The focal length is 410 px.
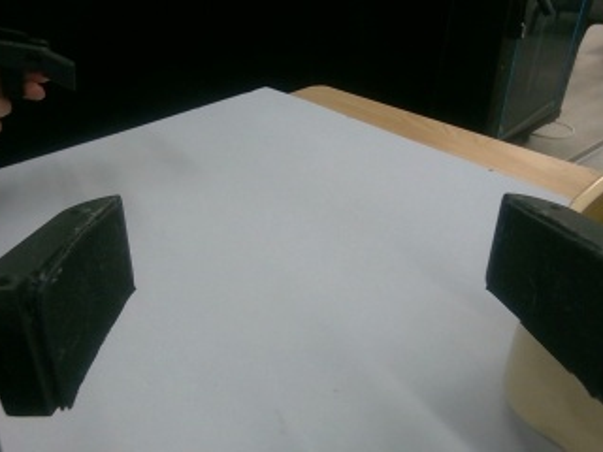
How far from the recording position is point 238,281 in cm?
29.9

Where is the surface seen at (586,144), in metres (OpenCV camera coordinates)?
(1.245, -0.359, 1.846)

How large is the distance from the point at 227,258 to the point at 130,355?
0.101 metres

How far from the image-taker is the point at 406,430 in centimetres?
20.3

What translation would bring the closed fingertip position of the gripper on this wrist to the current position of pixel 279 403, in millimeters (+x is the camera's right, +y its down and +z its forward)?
(-15, 89, 107)

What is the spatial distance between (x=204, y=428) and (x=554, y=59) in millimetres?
2133

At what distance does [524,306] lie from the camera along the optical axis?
0.088m

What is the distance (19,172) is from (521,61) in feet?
5.434

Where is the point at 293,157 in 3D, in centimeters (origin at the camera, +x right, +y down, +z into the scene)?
(-1.0, -7.7, 45.7)

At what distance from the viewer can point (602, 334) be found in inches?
2.77

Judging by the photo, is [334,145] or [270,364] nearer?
[270,364]

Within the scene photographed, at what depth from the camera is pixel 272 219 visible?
1.189 feet

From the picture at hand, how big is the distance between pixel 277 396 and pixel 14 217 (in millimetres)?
342

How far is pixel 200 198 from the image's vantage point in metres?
0.400

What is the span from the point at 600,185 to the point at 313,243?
19.7cm

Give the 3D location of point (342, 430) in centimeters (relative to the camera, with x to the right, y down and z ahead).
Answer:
(2.0, 10.2, 20.5)

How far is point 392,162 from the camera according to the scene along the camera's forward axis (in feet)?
1.399

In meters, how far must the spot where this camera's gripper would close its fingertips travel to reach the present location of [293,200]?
0.274

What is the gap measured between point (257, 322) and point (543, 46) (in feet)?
6.147

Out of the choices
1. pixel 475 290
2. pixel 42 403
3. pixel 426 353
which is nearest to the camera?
pixel 42 403

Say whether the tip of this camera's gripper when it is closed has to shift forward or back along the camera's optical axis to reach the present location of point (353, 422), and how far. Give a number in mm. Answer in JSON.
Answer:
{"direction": "forward", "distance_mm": 95}

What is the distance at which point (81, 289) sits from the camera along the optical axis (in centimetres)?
7.0

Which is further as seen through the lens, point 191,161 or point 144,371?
point 191,161

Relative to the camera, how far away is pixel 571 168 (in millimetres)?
433

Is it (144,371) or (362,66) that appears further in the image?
(362,66)

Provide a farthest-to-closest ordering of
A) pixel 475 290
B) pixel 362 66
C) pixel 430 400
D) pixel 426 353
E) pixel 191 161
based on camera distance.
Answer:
pixel 362 66
pixel 191 161
pixel 475 290
pixel 426 353
pixel 430 400

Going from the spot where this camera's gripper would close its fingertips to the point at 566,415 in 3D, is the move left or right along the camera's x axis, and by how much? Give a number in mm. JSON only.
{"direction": "right", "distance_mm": 105}
